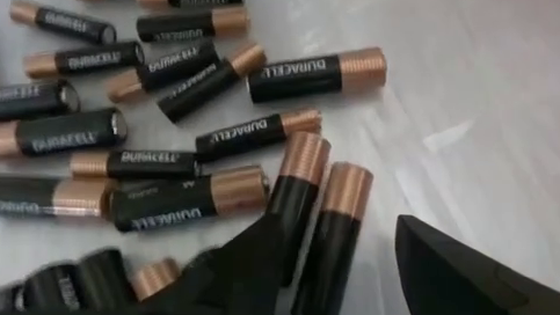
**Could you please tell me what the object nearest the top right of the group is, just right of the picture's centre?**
A black and copper Duracell battery

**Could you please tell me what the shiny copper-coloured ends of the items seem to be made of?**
They seem to be made of metal.

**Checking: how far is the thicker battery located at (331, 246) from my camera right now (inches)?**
~4.3 inches

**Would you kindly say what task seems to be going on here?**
Picking up or sorting batteries

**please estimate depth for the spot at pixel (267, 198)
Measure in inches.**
~4.8 inches

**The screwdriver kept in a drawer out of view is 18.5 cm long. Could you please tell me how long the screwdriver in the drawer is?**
18.5 cm

